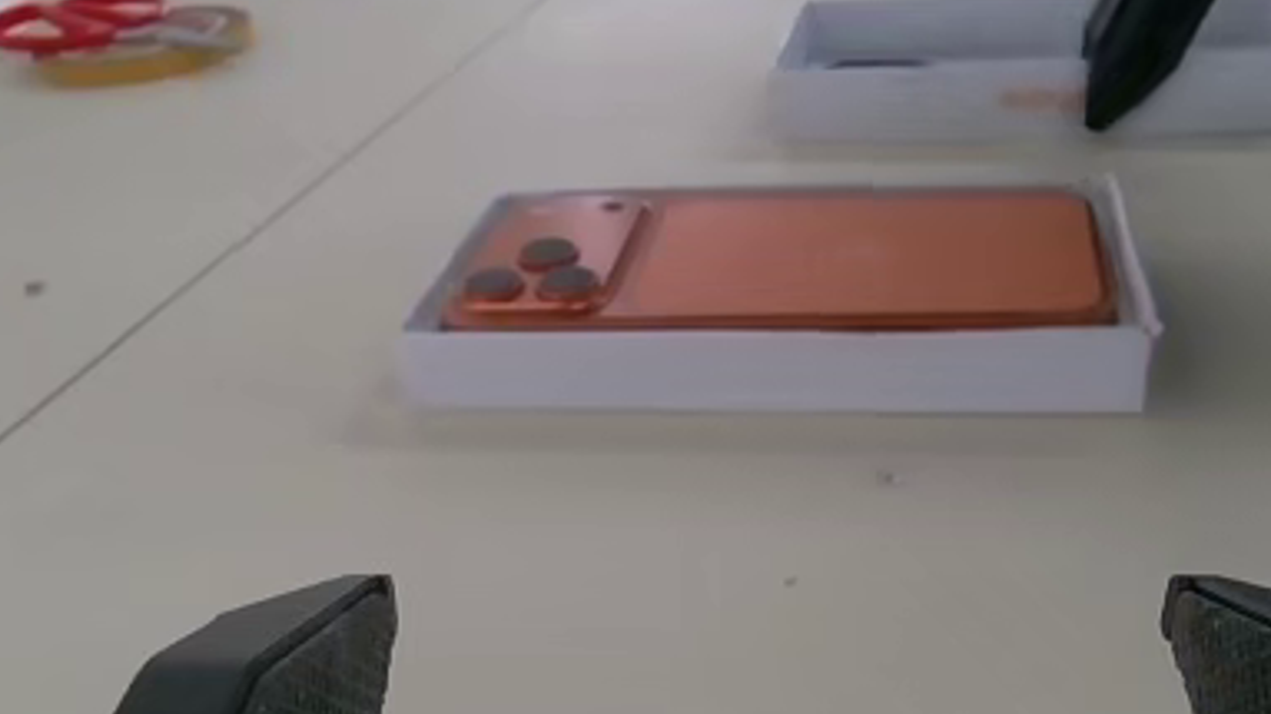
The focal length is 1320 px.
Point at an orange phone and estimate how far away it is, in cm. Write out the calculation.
Location: (788, 257)
Edge pixels: (466, 260), (1106, 260)
Size in the image = 1106 − 466 = 640 px
True size ≈ 16.0 cm
Distance = focal length × true size / size in the image = 1320 × 16.0 / 640 = 33.0 cm
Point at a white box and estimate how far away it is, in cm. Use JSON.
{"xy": [1027, 366], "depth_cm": 28.9}
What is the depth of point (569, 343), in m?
0.309
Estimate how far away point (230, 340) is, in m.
0.367
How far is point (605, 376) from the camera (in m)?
0.312
